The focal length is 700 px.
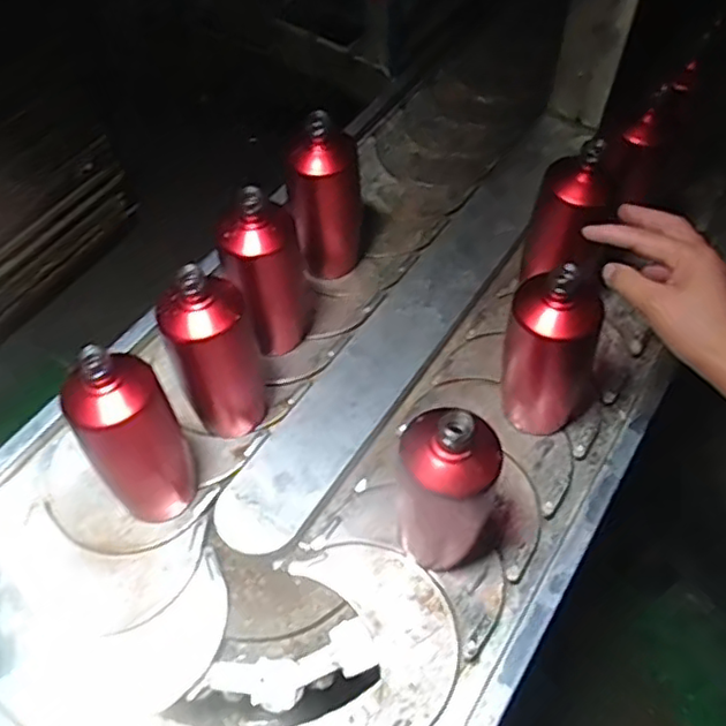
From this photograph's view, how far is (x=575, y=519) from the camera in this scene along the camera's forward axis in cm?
67.0

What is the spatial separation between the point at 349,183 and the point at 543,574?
453 mm

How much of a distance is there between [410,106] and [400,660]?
0.761 m

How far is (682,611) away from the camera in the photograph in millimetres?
1243

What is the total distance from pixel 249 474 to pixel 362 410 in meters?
0.131

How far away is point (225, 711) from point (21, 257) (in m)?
1.266

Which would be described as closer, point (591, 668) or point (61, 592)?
point (61, 592)

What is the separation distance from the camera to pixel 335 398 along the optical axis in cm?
74.6

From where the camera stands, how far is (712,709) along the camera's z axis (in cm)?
117.7

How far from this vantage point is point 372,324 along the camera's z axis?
80.8 centimetres

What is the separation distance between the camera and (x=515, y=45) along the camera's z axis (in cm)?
109.8

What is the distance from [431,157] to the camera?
0.986 meters

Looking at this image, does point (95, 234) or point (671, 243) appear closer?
point (671, 243)

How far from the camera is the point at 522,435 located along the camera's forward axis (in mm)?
736

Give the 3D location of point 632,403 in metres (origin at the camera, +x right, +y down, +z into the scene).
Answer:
(0.281, 0.043, 0.735)

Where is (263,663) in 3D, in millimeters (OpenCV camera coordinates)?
(-88, 264, 620)

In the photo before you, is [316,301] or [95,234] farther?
[95,234]

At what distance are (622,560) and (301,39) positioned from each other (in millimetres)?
1090

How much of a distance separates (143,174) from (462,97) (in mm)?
866

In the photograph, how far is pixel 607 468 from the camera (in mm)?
691

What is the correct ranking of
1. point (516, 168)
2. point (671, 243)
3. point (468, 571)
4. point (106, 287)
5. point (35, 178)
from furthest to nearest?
point (106, 287) → point (35, 178) → point (516, 168) → point (468, 571) → point (671, 243)

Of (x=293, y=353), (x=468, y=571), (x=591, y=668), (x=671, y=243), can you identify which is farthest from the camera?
(x=591, y=668)

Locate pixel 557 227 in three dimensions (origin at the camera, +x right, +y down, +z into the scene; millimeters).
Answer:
(199, -139, 722)
